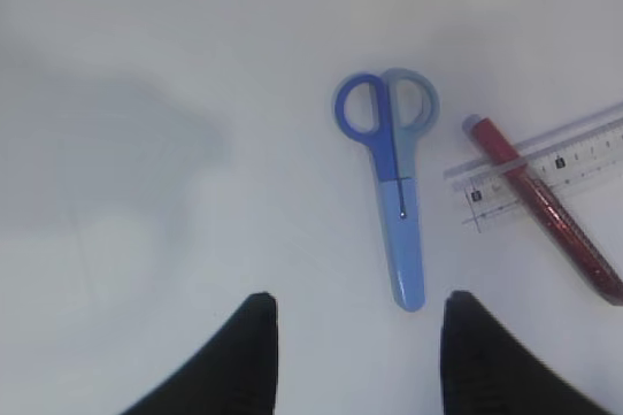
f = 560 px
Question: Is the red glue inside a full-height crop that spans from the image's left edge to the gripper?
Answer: no

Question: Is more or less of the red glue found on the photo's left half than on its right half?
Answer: less

